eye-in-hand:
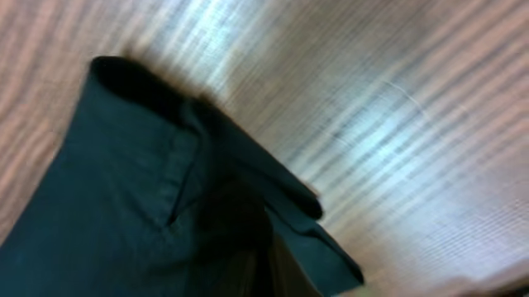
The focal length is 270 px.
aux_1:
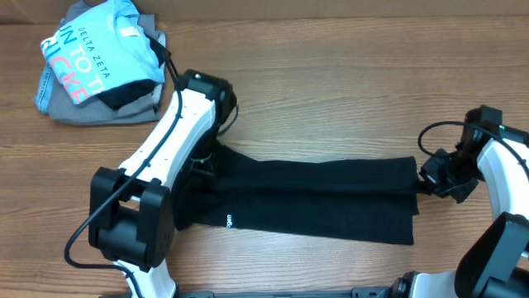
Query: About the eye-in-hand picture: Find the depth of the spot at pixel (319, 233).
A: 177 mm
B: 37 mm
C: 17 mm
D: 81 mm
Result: A
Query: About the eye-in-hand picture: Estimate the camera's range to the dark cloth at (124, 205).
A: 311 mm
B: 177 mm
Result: B
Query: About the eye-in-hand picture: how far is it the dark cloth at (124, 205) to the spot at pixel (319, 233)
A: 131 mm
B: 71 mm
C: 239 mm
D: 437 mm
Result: A
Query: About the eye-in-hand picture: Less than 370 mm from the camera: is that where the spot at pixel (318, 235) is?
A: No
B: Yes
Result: B
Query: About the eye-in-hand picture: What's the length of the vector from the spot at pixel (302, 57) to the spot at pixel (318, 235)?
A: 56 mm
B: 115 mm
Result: B
